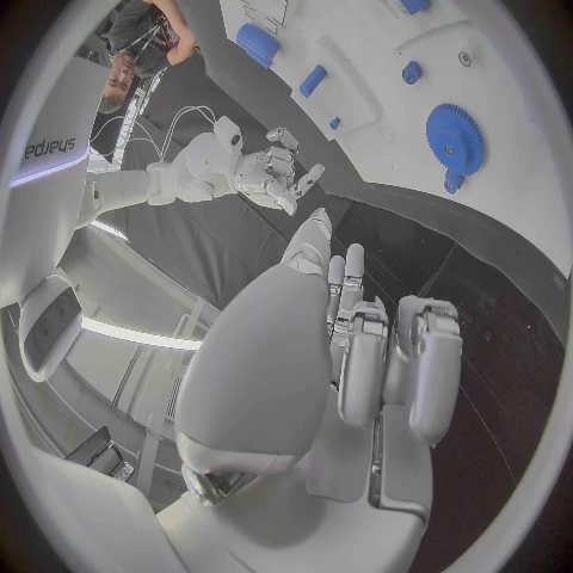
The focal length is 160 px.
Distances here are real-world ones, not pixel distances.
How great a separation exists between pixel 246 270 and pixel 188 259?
565 mm

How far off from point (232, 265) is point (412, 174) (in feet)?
4.80

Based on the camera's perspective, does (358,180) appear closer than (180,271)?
Yes

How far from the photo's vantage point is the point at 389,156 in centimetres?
19.9

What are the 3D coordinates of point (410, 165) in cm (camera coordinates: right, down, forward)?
(17.6, -14.4, 17.2)

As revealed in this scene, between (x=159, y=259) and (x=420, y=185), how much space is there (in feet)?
5.60

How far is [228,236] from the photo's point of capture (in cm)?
128.6

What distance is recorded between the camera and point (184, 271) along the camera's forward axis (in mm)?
1357

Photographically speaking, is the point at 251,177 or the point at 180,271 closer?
the point at 251,177

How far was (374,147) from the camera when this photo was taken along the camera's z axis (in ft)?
0.69

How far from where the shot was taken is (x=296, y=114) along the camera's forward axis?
31.4cm

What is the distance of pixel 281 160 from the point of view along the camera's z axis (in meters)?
0.26

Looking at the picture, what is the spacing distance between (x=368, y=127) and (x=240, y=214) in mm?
1120

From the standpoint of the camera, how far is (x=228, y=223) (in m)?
1.21

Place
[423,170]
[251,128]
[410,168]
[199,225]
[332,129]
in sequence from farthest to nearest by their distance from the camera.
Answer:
[199,225] > [251,128] > [332,129] > [410,168] > [423,170]

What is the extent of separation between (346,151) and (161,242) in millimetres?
1515

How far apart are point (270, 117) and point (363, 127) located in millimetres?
434

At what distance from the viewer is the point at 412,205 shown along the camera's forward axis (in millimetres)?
249

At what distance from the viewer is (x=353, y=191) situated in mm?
455

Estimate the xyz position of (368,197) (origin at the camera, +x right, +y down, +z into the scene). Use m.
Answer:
(0.222, -0.204, 0.400)

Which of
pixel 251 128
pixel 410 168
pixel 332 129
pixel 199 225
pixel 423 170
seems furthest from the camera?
pixel 199 225

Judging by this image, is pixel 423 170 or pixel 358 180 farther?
pixel 358 180

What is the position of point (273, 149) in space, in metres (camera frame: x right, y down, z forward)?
(-0.028, -0.197, 0.250)
